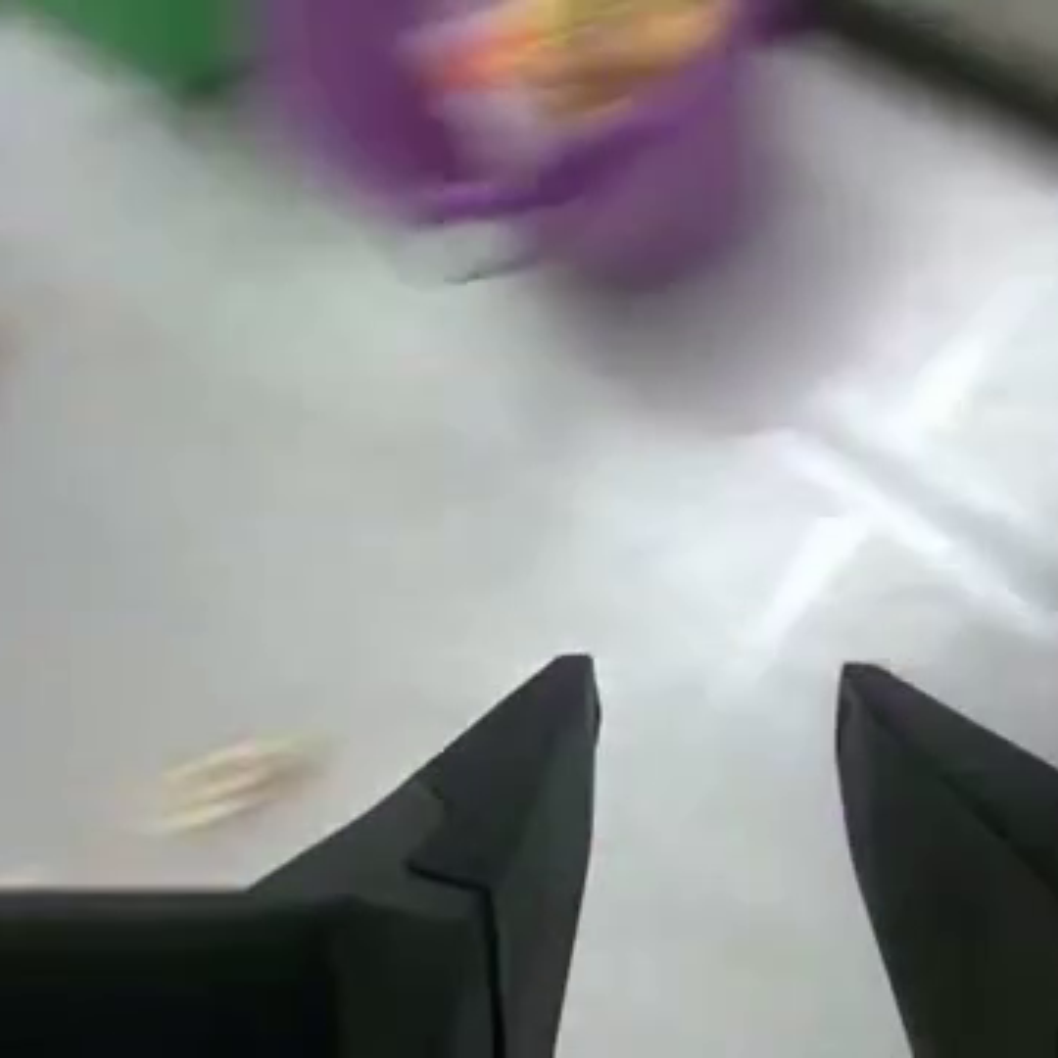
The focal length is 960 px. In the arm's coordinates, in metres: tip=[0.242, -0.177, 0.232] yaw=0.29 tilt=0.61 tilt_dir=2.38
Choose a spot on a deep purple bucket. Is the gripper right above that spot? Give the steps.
Deep purple bucket: at (627, 210)
Going straight down, the gripper lands at: (889, 689)
Offset right in the picture ≈ -0.072 m
Offset up in the picture ≈ 0.155 m
Picture right, in the arm's axes = (cos(yaw), sin(yaw)) = (cos(0.29), sin(0.29)) = (0.958, 0.286)
Picture up, in the arm's axes = (-sin(yaw), cos(yaw)) = (-0.286, 0.958)
Move = offset right × picture right + offset up × picture up = -0.072 × (0.958, 0.286) + 0.155 × (-0.286, 0.958) = (-0.113, 0.128) m
Goal = tip + move = (0.242, -0.177) + (-0.113, 0.128) = (0.129, -0.049) m
Length of the move = √((-0.113)² + 0.128²) = 0.171 m
Lined up (within 0.02 m)? 0.171 ≥ 0.02, so no
